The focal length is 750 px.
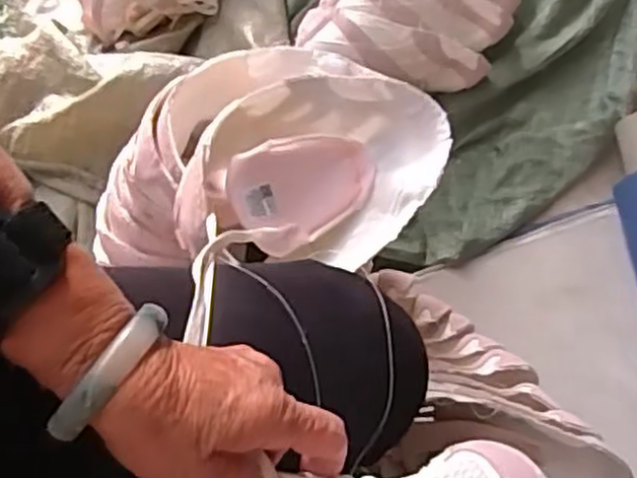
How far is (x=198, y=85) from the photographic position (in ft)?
2.122

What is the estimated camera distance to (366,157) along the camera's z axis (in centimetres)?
60.0

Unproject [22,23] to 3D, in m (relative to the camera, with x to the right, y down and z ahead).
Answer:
(-0.356, -0.260, 0.912)

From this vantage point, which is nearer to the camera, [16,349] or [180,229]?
[16,349]

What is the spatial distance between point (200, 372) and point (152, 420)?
2.8 cm

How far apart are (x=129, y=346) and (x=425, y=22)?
60.8 cm

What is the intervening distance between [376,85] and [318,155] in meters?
0.070

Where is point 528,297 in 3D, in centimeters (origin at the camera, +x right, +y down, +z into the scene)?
(22.2, 6.2, 78.4)

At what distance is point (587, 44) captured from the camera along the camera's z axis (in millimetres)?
889

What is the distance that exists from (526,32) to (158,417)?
754mm

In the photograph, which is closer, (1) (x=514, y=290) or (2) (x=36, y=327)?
(2) (x=36, y=327)

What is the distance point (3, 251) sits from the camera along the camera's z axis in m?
0.281

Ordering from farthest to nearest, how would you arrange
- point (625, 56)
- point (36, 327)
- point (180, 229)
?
point (625, 56), point (180, 229), point (36, 327)

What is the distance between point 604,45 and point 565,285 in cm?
31.1

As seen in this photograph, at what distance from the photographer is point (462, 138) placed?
864mm

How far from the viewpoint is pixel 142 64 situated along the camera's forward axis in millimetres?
790

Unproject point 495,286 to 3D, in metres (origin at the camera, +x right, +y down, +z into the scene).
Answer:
(0.188, 0.050, 0.788)

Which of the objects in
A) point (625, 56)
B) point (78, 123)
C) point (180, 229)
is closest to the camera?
point (180, 229)

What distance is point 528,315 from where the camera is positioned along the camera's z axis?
2.533ft

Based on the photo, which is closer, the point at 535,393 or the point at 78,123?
the point at 535,393

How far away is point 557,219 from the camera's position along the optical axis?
2.678 ft

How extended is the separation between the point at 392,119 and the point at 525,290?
0.289 metres

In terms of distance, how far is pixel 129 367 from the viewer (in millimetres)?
301
